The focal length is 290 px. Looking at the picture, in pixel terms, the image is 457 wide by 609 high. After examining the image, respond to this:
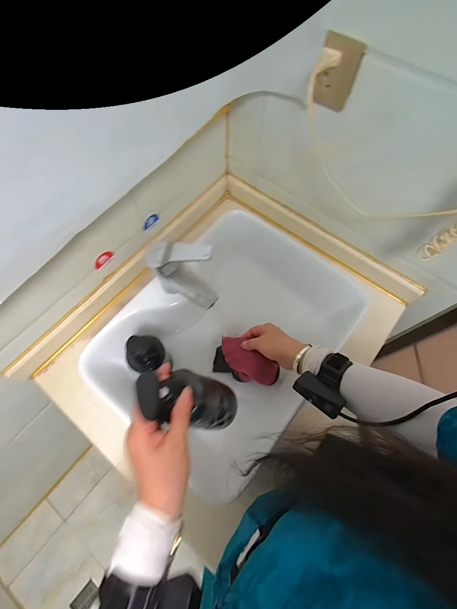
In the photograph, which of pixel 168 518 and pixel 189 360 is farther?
pixel 189 360

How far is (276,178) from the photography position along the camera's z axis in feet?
2.33

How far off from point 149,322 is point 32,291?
0.21 metres

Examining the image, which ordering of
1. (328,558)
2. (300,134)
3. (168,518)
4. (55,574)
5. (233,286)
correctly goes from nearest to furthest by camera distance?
(328,558)
(168,518)
(300,134)
(233,286)
(55,574)

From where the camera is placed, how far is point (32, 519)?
1.11 m

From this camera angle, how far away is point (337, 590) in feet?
0.58

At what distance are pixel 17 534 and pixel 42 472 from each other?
20.5 cm

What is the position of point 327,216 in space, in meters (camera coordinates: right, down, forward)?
(0.236, -0.209, 0.688)

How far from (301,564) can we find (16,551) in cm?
140.8

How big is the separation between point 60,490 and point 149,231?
1193mm

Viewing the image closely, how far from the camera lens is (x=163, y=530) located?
0.29 meters

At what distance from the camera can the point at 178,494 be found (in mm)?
303

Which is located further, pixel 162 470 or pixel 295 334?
pixel 295 334

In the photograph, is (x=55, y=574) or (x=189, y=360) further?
(x=55, y=574)

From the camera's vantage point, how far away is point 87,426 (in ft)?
2.00

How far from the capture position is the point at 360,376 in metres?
0.42

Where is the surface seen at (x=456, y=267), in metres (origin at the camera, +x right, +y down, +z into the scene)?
(0.456, -0.073, 0.577)

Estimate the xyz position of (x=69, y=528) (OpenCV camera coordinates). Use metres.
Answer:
(-0.650, 0.919, 1.181)

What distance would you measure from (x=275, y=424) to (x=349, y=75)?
0.61 meters

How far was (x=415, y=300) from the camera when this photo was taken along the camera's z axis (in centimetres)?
69.3

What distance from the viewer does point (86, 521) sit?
47.89 inches

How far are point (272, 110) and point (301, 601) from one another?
2.262ft

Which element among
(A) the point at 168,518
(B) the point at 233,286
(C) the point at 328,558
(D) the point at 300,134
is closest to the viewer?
(C) the point at 328,558
